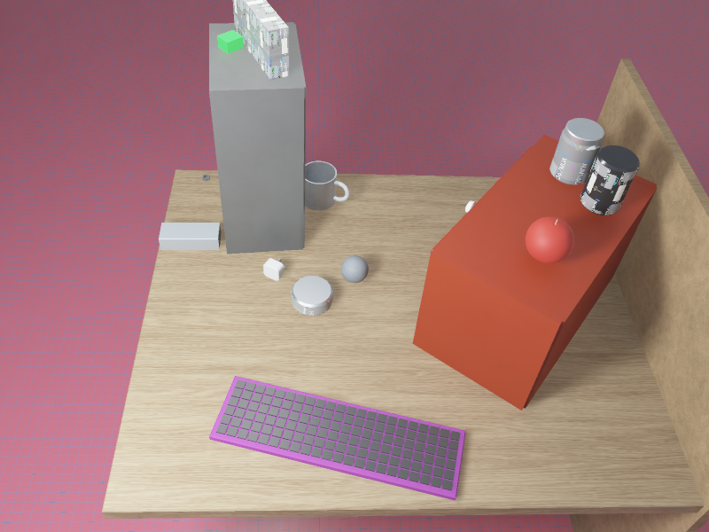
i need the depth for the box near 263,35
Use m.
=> ~1.21m
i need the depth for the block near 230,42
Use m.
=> ~1.29m
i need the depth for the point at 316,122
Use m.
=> ~2.87m
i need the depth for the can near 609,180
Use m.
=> ~1.22m
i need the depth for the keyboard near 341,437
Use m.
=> ~1.22m
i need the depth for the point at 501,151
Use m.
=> ~2.81m
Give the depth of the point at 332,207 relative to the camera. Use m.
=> ~1.64m
